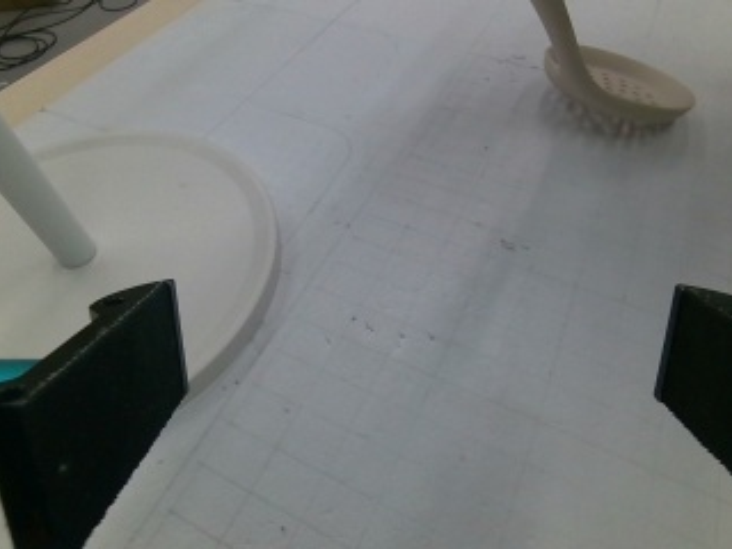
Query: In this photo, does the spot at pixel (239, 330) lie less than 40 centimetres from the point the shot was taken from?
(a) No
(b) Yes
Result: (b) Yes
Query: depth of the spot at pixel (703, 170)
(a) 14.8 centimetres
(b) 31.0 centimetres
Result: (b) 31.0 centimetres
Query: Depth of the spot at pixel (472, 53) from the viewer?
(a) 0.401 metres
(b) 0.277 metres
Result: (a) 0.401 metres
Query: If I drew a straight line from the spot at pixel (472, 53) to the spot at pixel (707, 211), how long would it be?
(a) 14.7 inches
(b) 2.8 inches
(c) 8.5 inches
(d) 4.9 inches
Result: (c) 8.5 inches
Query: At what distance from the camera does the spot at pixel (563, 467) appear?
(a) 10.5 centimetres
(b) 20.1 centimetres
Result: (b) 20.1 centimetres
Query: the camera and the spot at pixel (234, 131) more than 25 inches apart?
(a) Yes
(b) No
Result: (b) No
